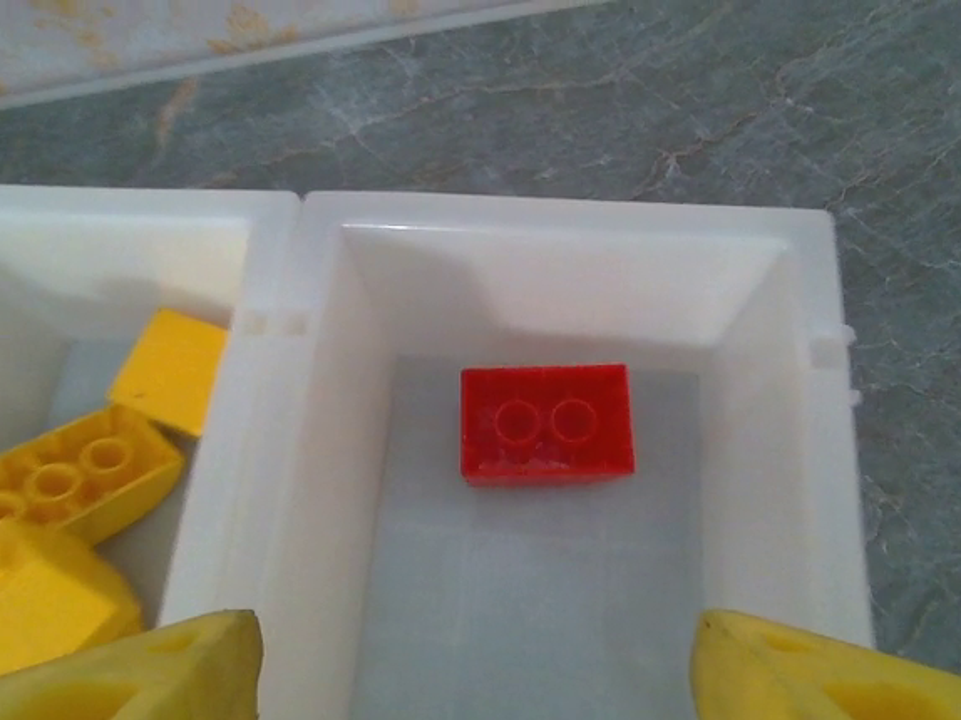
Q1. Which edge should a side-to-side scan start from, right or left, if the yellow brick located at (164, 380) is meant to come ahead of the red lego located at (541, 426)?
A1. left

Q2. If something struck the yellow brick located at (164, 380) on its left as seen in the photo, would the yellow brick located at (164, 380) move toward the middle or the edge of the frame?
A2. the middle

